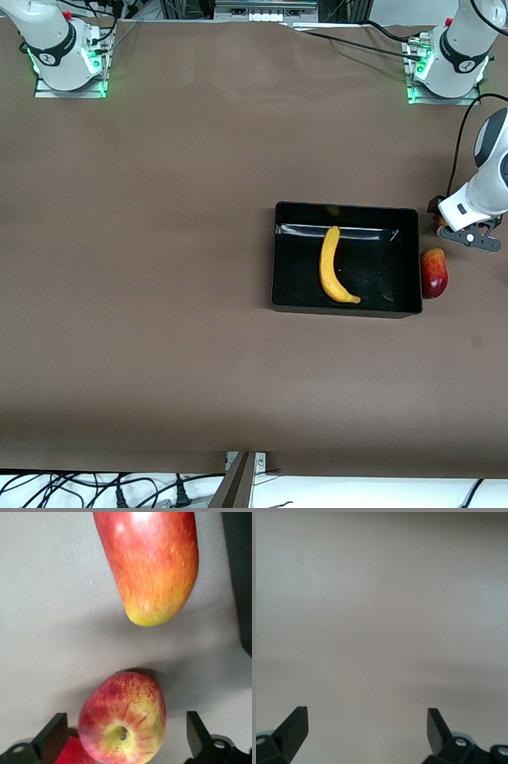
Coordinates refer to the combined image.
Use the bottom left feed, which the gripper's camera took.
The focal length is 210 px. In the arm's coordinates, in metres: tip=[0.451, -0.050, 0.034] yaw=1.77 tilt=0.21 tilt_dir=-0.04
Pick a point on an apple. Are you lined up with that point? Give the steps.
Apple: pixel (123, 721)
Where the gripper would land: (128, 716)
Error right in the image ≈ -0.001 m
Error up in the image ≈ 0.008 m (measured in the arm's xy plane; from this camera angle, the point appears below the landing spot)
Image right, in the arm's axes = (cos(yaw), sin(yaw)) = (cos(1.77), sin(1.77)) = (-0.198, 0.980)
Image up, in the arm's axes = (-sin(yaw), cos(yaw)) = (-0.980, -0.198)
Move = error right × image right + error up × image up = -0.001 × (-0.198, 0.980) + 0.008 × (-0.980, -0.198) = (-0.008, -0.003) m
Target = tip + move = (0.451, -0.050) + (-0.008, -0.003) = (0.443, -0.053) m
Length of the move = √((-0.008)² + (-0.003)²) = 0.009 m
Lined up (within 0.02 m)? 0.009 < 0.02, so yes
